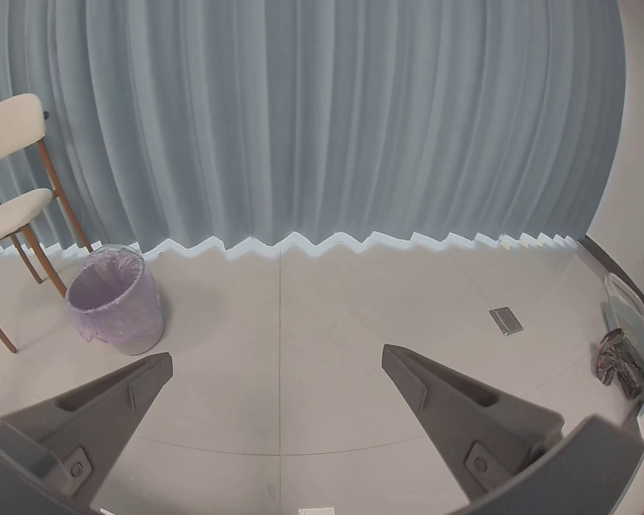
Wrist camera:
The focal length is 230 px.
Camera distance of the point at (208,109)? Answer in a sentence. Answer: It's about 0.560 meters away.
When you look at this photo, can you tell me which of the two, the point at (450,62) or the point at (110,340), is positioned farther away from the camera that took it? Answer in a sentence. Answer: The more distant is the point at (450,62).
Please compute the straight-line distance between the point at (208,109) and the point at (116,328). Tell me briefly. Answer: About 0.675 meters.
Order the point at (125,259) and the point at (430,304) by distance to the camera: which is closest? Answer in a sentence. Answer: That's the point at (125,259).
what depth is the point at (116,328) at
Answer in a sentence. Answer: The point at (116,328) sits about 0.387 meters away.
